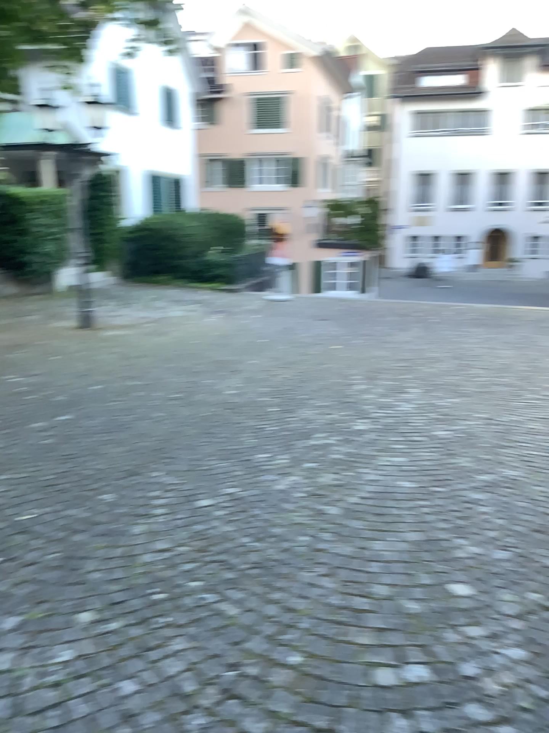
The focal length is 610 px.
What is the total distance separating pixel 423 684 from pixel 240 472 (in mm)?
2049

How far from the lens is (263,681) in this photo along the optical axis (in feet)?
6.34

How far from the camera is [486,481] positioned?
3.79 metres

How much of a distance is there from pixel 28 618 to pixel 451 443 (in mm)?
3200

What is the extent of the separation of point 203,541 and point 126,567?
15.6 inches

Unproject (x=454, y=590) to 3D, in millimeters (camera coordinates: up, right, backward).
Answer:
(-946, 742, -2504)

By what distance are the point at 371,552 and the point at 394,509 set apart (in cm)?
54

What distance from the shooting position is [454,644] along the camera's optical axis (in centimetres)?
214

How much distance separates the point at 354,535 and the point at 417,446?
1.62 metres

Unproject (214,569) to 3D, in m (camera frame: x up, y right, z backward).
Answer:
(-0.90, -0.25, -2.61)

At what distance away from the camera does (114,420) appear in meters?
4.88

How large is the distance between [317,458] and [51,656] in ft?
7.75

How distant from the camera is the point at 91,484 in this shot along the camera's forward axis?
3588 mm

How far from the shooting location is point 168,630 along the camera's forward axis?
2.19 meters

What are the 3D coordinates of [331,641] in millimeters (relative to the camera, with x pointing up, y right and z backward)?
(-987, 204, -2137)

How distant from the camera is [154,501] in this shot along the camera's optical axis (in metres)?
3.36

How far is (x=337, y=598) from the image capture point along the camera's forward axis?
2410mm

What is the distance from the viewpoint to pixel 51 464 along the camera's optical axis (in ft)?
12.8
